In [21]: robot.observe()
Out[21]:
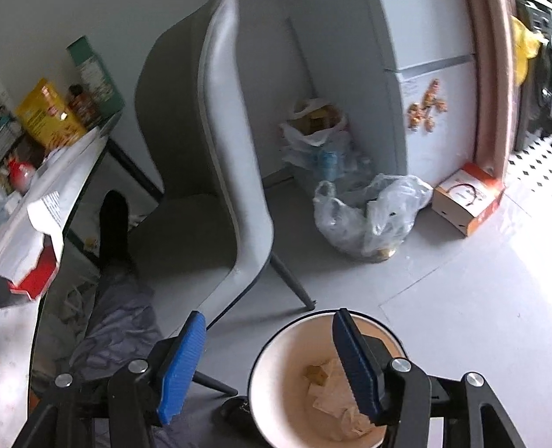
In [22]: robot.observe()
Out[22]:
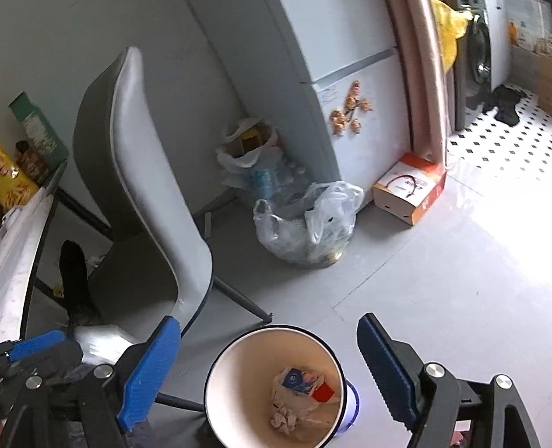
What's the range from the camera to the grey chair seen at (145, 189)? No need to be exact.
390 mm

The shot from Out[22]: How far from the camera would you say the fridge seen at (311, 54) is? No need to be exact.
611 mm

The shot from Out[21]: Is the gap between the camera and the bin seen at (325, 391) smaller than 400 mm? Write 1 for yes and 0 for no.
0

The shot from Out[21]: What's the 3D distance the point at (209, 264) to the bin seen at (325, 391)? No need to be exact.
368 mm

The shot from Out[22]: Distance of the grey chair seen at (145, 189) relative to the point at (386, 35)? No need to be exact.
885 mm

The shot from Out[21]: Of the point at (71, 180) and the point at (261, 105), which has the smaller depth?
the point at (71, 180)

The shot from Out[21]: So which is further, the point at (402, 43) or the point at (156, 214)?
the point at (156, 214)

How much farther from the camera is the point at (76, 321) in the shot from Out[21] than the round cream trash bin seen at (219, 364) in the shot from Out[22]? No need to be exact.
653 mm

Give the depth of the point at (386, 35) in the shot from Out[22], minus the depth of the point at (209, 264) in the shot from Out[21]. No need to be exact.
178 mm

